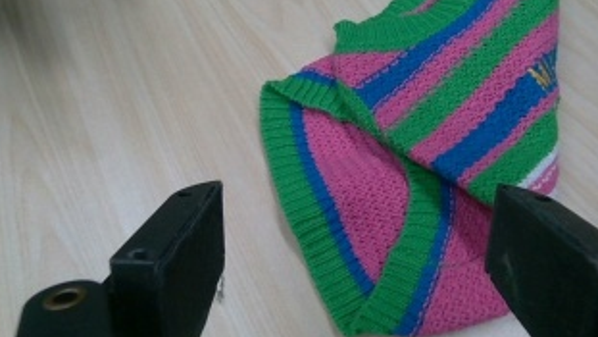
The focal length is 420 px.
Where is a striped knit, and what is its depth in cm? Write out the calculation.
Pixel: (410, 124)
Endpoints: (264, 141), (554, 141)
Span in pixels = 554 - 264 = 290 px
Real span: about 13.8 cm
Distance = focal length * real span / span in pixels = 420 * 13.8 / 290 = 20.0 cm
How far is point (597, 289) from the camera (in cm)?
6.7
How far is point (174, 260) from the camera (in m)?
0.071
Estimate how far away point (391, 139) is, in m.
0.197
